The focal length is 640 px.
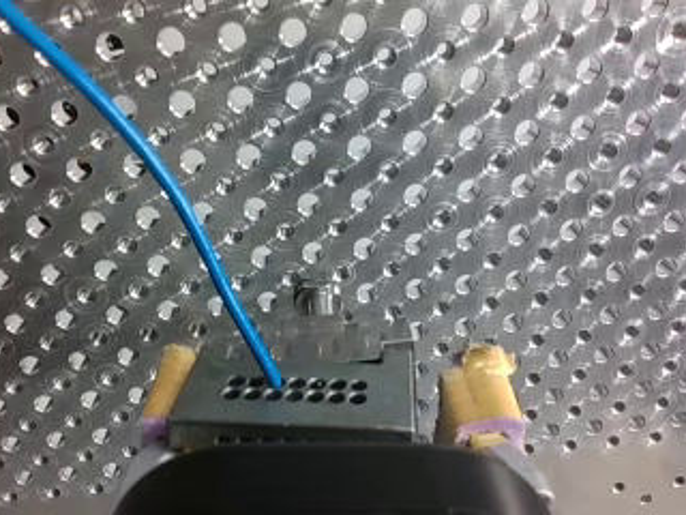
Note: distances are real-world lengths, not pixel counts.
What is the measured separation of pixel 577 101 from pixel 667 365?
0.423 feet

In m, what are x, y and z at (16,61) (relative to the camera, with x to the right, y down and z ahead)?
(-0.107, -0.064, 0.212)

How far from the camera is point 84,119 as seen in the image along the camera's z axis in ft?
0.73

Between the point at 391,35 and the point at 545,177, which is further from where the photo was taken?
the point at 545,177

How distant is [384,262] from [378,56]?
77 millimetres

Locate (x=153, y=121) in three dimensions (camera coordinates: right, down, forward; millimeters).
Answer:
(-66, -47, 224)

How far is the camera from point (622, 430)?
0.981 feet

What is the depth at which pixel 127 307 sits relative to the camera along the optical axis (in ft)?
0.83

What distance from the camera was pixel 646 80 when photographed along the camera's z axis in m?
0.23

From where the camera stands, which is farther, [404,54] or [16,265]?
[16,265]

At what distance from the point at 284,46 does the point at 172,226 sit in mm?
77

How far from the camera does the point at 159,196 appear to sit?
23.5cm

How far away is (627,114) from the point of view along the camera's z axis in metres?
0.23

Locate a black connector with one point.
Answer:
[299, 398]

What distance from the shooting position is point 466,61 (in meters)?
0.22

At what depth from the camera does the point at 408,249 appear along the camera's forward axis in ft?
0.83

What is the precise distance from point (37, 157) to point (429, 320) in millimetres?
161

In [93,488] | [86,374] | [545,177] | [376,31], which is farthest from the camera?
[93,488]
